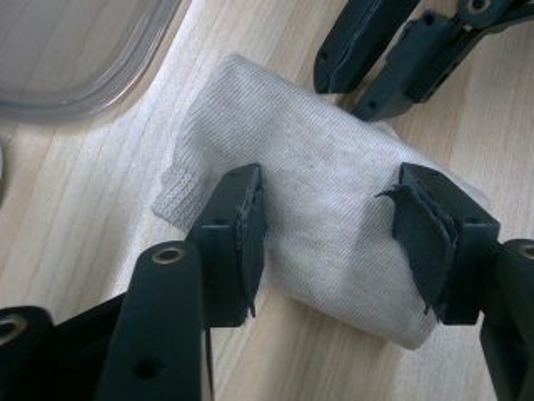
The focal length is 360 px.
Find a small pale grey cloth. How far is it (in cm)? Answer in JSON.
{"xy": [331, 157], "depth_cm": 10.2}
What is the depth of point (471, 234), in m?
0.070
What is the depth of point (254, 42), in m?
0.142
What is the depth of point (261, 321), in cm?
11.6
